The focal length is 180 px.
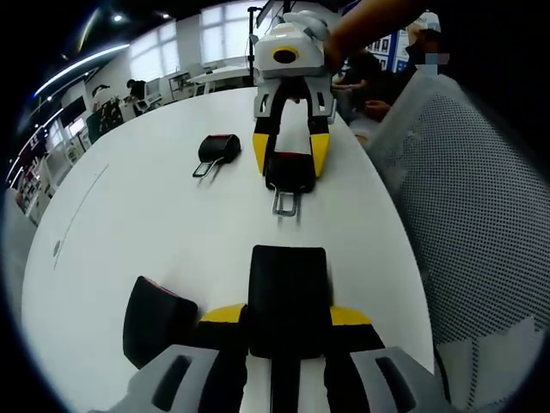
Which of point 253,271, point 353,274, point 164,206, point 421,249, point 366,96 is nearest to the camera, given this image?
point 253,271

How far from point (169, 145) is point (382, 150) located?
376mm

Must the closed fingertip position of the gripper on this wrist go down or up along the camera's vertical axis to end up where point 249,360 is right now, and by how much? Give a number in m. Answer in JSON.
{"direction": "down", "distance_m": 0.037}

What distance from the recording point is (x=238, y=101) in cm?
41.4

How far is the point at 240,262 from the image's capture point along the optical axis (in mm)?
145

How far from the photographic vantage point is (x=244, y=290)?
131 millimetres

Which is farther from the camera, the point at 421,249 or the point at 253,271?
the point at 421,249

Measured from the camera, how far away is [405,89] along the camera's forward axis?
0.18 m

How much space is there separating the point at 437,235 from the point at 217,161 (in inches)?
10.84

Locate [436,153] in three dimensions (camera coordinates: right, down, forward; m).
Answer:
(0.177, -0.080, 0.149)

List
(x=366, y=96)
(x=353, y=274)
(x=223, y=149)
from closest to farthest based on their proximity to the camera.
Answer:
(x=353, y=274)
(x=223, y=149)
(x=366, y=96)

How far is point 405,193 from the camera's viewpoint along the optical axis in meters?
0.20

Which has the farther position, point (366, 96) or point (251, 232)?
point (366, 96)

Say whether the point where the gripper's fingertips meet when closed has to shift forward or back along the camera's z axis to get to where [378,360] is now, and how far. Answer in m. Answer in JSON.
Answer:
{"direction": "back", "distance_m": 0.066}

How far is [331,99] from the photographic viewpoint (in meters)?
0.17

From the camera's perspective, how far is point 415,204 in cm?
18.0

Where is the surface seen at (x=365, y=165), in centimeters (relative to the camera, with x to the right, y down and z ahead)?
(11.1, -7.7, 22.7)

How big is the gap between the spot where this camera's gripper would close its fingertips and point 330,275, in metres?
0.04

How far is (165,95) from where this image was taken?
8.701 feet

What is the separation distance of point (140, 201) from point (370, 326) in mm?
276

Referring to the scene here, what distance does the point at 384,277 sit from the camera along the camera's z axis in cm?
13.5

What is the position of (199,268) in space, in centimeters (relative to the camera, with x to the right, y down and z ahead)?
(-7.3, 3.9, 14.0)

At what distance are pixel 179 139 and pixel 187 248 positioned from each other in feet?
0.85

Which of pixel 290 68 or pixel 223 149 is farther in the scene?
pixel 223 149

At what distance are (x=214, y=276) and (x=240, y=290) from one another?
25 millimetres

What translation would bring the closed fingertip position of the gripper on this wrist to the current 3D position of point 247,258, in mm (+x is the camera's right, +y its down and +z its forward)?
(-34, -28, 32)

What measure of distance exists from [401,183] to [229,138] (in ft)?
0.78
